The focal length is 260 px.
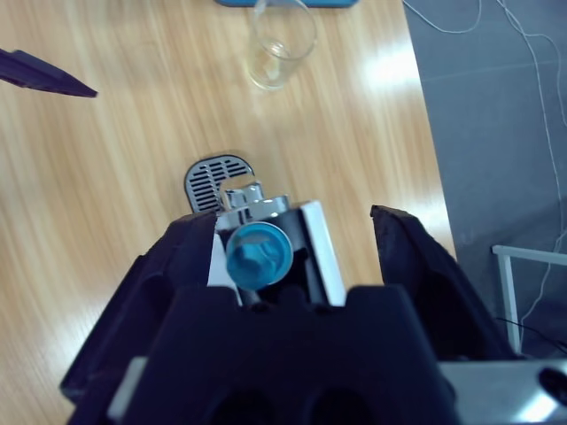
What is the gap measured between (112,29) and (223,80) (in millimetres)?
133

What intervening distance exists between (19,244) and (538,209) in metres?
2.388

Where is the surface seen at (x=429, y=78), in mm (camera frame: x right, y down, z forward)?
(723, -770, 1367)

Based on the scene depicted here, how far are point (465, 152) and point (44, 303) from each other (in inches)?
70.65

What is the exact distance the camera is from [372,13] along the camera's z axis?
40.0 cm

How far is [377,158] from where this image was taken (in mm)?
417

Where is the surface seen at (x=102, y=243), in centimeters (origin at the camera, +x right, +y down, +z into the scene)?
(-22.0, 2.2, 30.6)

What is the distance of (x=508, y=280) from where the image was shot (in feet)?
5.081

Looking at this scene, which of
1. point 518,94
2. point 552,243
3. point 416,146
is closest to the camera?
point 416,146

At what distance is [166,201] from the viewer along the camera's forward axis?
1.069 feet

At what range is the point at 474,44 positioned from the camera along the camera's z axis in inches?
57.23

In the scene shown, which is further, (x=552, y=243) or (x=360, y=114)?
(x=552, y=243)

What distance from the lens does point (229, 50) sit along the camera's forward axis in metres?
0.339

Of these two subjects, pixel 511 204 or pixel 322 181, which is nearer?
pixel 322 181

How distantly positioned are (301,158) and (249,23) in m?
0.188

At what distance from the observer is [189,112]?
1.077 ft

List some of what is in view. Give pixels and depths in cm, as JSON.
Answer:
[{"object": "blue capsule", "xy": [259, 253], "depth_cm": 13.4}]

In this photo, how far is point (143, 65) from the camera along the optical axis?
0.310 metres
